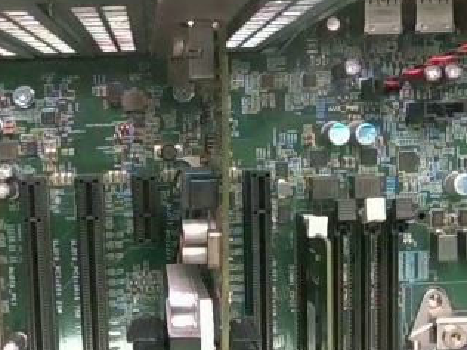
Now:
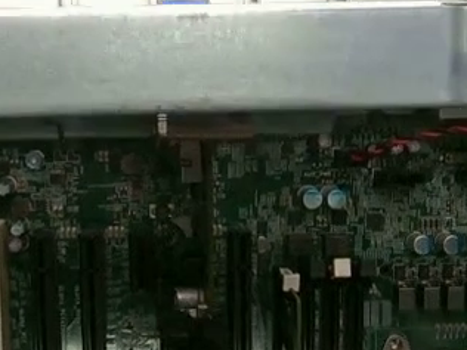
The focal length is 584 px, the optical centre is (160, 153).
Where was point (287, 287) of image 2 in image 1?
[313, 232]
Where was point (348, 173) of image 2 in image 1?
[377, 107]
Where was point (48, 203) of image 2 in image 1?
[39, 145]
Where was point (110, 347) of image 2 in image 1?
[112, 309]
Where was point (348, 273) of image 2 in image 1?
[382, 216]
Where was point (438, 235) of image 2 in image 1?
out of view
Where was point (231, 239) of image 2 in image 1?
[247, 183]
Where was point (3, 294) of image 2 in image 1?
out of view
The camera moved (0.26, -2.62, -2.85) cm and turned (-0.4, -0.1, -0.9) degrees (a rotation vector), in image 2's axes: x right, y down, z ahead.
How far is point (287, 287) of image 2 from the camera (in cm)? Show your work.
In image 1: (313, 232)
Lens distortion: small
With the camera's turn undone = (313, 232) rotated by (0.4, 0.1, 0.9) degrees = (313, 230)
Shift in y = 230 − 287 = -57 px
Pixels from centre = 230 − 153 = 77 px
Depth = (focal length × move down − pixels from centre × move ahead) / shift = (584 × (-2.62) − 77 × (-2.85)) / (-57) = (-1530.08 − (-219.45)) / (-57) = -1310.63 / (-57) = 23.0 cm
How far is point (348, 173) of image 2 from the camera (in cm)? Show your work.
In image 1: (377, 107)
Lens distortion: small
With the camera's turn undone = (377, 107) rotated by (0.4, 0.1, 0.9) degrees = (379, 106)
Shift in y = 106 − 173 = -67 px
Pixels from centre = 106 − 153 = -47 px
Depth = (focal length × move down − pixels from centre × move ahead) / shift = (584 × (-2.62) − (-47) × (-2.85)) / (-67) = (-1530.08 − 133.95) / (-67) = -1664.03 / (-67) = 24.8 cm
